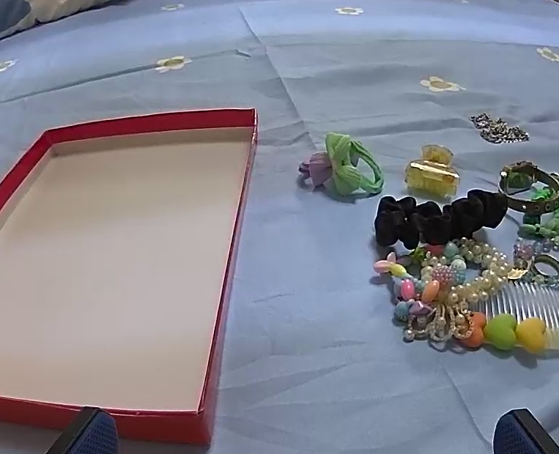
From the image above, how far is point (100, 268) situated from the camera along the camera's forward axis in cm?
27.7

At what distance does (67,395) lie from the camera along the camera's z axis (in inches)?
8.04

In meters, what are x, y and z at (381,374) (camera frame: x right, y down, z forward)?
(0.049, 0.071, 0.207)

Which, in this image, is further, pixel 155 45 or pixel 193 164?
pixel 155 45

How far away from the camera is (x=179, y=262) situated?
277 millimetres

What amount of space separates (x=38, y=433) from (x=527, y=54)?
75.7 centimetres

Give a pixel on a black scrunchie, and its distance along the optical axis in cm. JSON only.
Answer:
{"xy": [430, 220], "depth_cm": 26.1}

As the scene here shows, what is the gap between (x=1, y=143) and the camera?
16.95 inches

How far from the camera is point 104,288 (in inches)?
10.34

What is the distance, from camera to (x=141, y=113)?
448 millimetres

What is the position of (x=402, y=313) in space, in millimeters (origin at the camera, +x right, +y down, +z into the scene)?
(66, 45, 233)

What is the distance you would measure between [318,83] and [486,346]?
34.2 cm

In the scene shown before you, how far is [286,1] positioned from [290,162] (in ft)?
1.75

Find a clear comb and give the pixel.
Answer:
[536, 322]

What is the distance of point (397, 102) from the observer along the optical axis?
44.4 centimetres

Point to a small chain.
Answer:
(500, 128)

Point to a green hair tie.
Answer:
(353,165)

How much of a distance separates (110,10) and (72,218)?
2.189 ft

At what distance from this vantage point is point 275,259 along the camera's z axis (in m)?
0.28

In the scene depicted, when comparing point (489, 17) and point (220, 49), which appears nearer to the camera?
point (220, 49)

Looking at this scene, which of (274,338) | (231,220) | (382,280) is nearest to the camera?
(274,338)

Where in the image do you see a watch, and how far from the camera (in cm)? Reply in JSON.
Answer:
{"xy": [536, 183], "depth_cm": 34.1}
